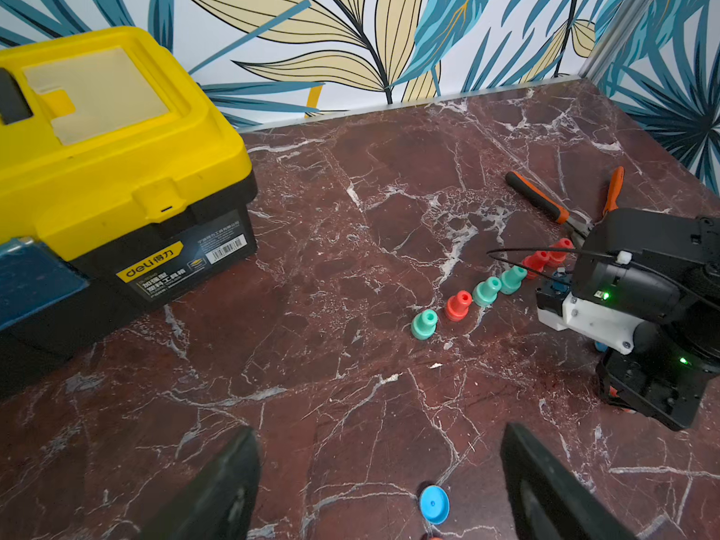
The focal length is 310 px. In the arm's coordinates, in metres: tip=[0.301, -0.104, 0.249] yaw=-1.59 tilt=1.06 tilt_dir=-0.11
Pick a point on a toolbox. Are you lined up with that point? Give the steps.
Toolbox: at (95, 181)
Going straight down, the gripper lands at: (340, 467)
Gap right in the picture: about -0.182 m
Gap up in the picture: about 0.146 m
Picture right, in the arm's axes = (cos(yaw), sin(yaw)) = (cos(-1.59), sin(-1.59)) = (-0.019, -1.000)
Picture up, in the arm's axes = (-sin(yaw), cos(yaw)) = (1.000, -0.019)
Move = gap right * picture right + gap up * picture up = -0.182 * (-0.019, -1.000) + 0.146 * (1.000, -0.019) = (0.149, 0.179) m
New position = tip + move = (0.301, -0.104) + (0.149, 0.179) = (0.450, 0.075) m
Distance to move = sqrt(0.149^2 + 0.179^2) = 0.233 m
Lined up (within 0.02 m)? 0.233 >= 0.02, so no
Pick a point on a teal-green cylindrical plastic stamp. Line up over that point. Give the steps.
Teal-green cylindrical plastic stamp: at (424, 324)
Going straight down, the gripper lands at: (340, 467)
Gap right in the picture: about 0.079 m
Gap up in the picture: about 0.122 m
Picture right, in the arm's axes = (cos(yaw), sin(yaw)) = (cos(-1.59), sin(-1.59)) = (-0.019, -1.000)
Picture up, in the arm's axes = (-sin(yaw), cos(yaw)) = (1.000, -0.019)
Move = gap right * picture right + gap up * picture up = 0.079 * (-0.019, -1.000) + 0.122 * (1.000, -0.019) = (0.120, -0.081) m
New position = tip + move = (0.301, -0.104) + (0.120, -0.081) = (0.421, -0.185) m
Distance to move = sqrt(0.120^2 + (-0.081)^2) = 0.145 m
Lined up before the move (within 0.02 m)? 0.145 >= 0.02, so no
